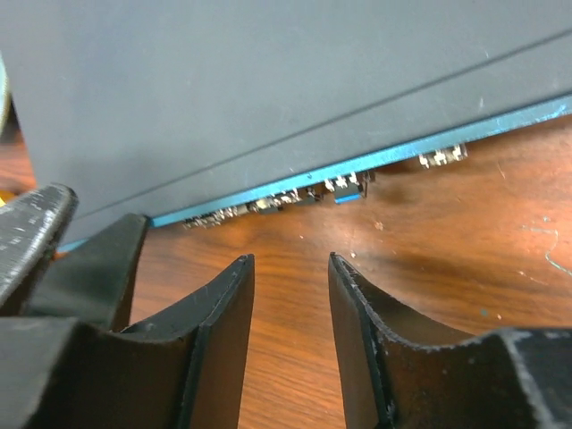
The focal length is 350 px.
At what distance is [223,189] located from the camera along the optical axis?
0.169 meters

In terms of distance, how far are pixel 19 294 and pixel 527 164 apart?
0.651ft

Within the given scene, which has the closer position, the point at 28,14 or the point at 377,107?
the point at 377,107

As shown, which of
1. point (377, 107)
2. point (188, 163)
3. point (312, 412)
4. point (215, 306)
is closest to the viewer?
point (215, 306)

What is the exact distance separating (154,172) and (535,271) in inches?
7.47

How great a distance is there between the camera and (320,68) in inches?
5.21

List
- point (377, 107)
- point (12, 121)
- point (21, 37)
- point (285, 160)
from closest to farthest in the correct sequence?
1. point (377, 107)
2. point (285, 160)
3. point (21, 37)
4. point (12, 121)

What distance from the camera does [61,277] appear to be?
197 millimetres

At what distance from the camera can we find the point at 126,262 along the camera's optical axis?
19.7 cm

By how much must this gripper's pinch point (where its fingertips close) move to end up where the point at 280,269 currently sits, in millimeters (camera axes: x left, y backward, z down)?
(6, -64, 12)

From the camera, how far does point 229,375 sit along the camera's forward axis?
93 millimetres

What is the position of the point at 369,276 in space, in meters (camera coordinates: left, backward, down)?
(-0.040, -0.182, 0.029)

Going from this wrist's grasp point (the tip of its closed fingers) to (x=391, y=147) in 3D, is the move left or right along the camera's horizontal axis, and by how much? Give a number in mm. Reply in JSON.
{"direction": "right", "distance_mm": 36}

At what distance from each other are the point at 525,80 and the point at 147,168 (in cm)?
17.7

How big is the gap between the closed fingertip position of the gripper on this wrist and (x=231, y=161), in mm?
55

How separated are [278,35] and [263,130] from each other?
38 millimetres

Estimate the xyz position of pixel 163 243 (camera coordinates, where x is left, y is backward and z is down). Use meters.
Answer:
(0.100, -0.271, 0.018)

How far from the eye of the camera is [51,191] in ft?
0.446

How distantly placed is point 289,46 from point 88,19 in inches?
5.64

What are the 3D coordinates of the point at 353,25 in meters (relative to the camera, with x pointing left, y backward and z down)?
(-0.021, -0.123, -0.069)

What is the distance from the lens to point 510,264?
0.482 ft

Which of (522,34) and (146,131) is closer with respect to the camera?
(522,34)

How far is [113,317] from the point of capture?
0.190 m

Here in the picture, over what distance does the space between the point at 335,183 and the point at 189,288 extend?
0.163 meters

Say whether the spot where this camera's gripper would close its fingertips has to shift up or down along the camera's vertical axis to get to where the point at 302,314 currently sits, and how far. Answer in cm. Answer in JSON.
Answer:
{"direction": "down", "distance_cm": 3.8}

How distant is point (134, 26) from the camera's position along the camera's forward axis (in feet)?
0.601

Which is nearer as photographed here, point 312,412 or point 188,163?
point 188,163
